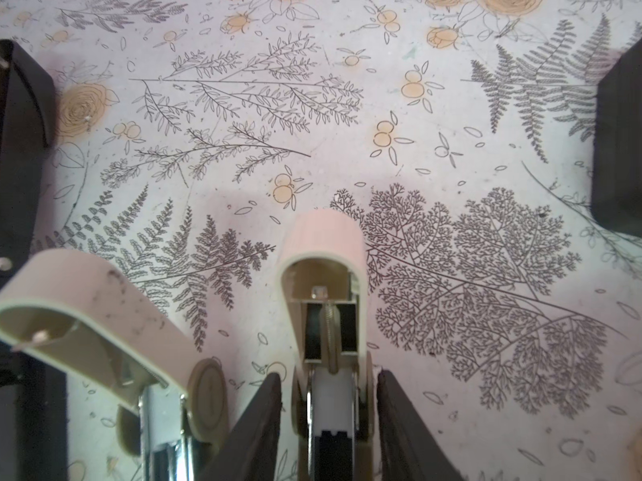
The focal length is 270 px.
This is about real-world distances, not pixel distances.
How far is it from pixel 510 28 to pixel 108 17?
11.21 inches

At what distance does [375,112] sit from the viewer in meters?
0.152

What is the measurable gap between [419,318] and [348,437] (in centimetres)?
5.2

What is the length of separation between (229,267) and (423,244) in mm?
94

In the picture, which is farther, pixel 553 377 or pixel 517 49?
pixel 517 49

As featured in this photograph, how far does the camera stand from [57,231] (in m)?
0.152

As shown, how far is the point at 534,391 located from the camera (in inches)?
4.08

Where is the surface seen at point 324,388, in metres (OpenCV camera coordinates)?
(0.001, 0.046, 0.092)

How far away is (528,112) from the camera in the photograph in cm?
14.1

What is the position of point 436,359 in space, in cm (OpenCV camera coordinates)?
(4.8, 4.6, 11.1)

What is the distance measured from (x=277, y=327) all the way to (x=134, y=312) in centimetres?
5.8

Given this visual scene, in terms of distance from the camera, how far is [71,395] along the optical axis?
4.89 inches

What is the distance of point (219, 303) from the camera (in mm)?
129

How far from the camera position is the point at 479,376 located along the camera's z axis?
10.7 cm

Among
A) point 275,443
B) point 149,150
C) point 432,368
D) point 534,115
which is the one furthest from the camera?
point 149,150

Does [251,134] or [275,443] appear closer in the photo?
[275,443]

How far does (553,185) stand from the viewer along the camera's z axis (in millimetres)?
127

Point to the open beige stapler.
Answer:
(324, 249)
